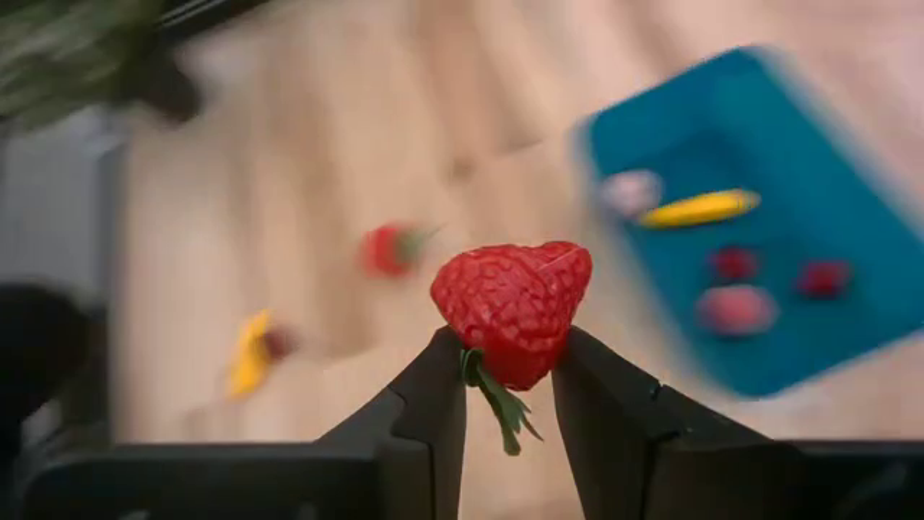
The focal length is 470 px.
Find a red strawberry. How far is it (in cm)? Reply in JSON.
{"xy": [514, 312], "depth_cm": 9.1}
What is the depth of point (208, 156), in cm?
44.9
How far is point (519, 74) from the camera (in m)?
0.397
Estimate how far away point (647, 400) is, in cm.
6.9
